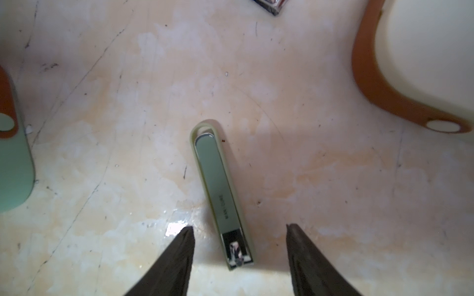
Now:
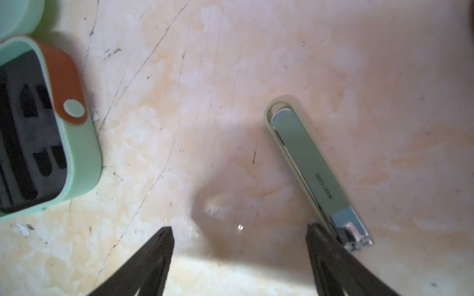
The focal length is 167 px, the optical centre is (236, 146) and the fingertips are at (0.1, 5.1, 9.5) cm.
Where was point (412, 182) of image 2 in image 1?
[313, 195]
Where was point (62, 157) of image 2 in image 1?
out of view
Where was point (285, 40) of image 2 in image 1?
[212, 69]
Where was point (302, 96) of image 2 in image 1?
[225, 120]
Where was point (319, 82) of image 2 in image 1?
[240, 108]
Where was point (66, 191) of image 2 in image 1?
out of view
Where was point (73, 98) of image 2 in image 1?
[1, 112]
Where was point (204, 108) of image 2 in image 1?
[139, 126]
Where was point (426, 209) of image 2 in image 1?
[324, 218]
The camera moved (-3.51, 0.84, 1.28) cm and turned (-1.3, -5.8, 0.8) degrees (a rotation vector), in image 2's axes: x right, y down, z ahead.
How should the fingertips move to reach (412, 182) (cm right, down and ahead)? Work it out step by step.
In image 1: (313, 195)
Lens distortion: small
Without the rotation = (313, 195) rotated by (1.3, 5.8, -0.8) degrees = (335, 192)
Parallax in x = 335 - 412 = -77 px
Pixels from centre = 335 - 236 = 99 px
Depth = (focal length × move right - pixels from centre × move ahead) / parallax = (167 × (-3.51) - 99 × 1.28) / (-77) = (-586.17 - 126.72) / (-77) = -712.89 / (-77) = 9.3 cm
Right of the camera = (x - centre x) × depth / focal length = (412 - 236) × 9.3 / 167 = 9.8 cm
Down from the camera = (y - centre y) × depth / focal length = (182 - 146) × 9.3 / 167 = 2.0 cm
From the fingertips = (right, down, depth) - fingertips = (9.8, 2.0, 9.3) - (0.1, 5.1, 9.5) = (9.7, -3.1, -0.2) cm
Would closing now pinch that exact spot? no
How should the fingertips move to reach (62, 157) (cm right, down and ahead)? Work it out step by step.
In image 1: out of view, so can't triangulate
Depth ≈ 11.8 cm
Right of the camera = (x - centre x) × depth / focal length = (62 - 236) × 11.8 / 167 = -12.3 cm
Down from the camera = (y - centre y) × depth / focal length = (157 - 146) × 11.8 / 167 = 0.8 cm
From the fingertips = (right, down, depth) - fingertips = (-12.3, 0.8, 11.8) - (0.1, 5.1, 9.5) = (-12.4, -4.3, 2.3) cm
Would closing now pinch that exact spot? no
